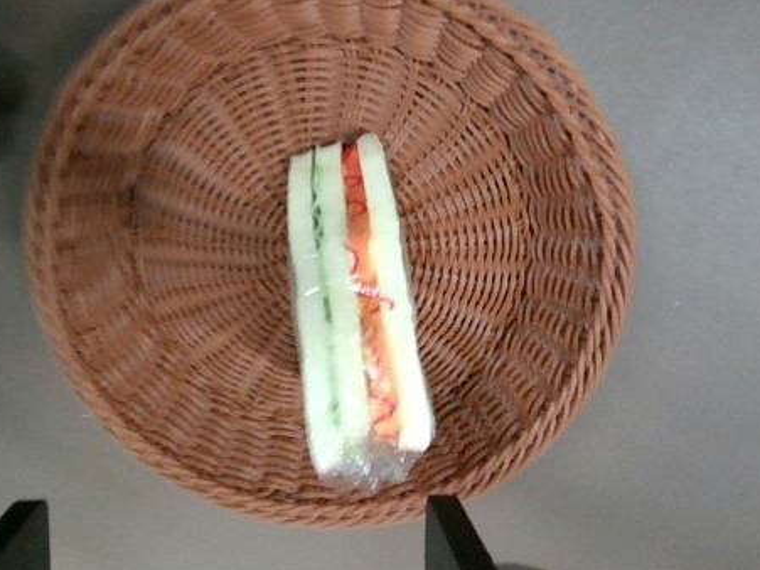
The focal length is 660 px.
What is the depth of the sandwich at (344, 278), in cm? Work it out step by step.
True size: about 15.5 cm
Opposite edges: (322, 148), (380, 487)
Size in pixels = sqrt((380 - 322)^2 + (487 - 148)^2) = 344 px
Depth = focal length * true size / size in pixels = 660 * 15.5 / 344 = 29.7 cm
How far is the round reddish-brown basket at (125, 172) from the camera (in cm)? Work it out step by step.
True size: about 28.5 cm
Opposite edges: (27, 236), (632, 236)
Size in pixels = 632 - 27 = 605 px
Depth = focal length * true size / size in pixels = 660 * 28.5 / 605 = 31.1 cm
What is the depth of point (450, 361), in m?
0.367
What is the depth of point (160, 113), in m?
0.332
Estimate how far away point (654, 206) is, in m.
0.347
